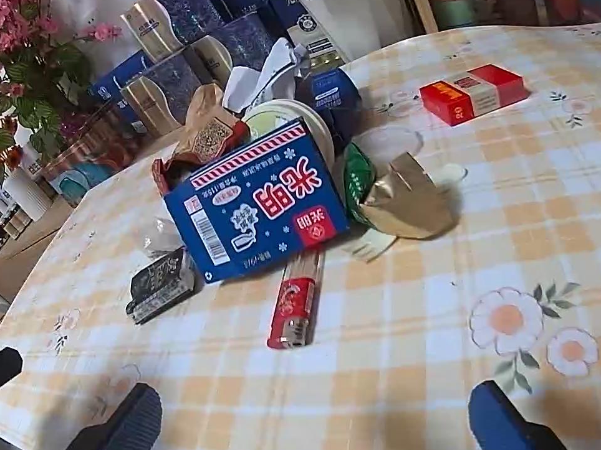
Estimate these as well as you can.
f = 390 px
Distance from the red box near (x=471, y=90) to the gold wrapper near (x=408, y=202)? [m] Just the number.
0.166

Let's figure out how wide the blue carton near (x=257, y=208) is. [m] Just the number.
0.082

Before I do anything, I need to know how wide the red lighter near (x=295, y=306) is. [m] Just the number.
0.026

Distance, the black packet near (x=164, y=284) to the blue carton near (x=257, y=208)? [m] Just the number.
0.109

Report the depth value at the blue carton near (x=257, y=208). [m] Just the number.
0.248

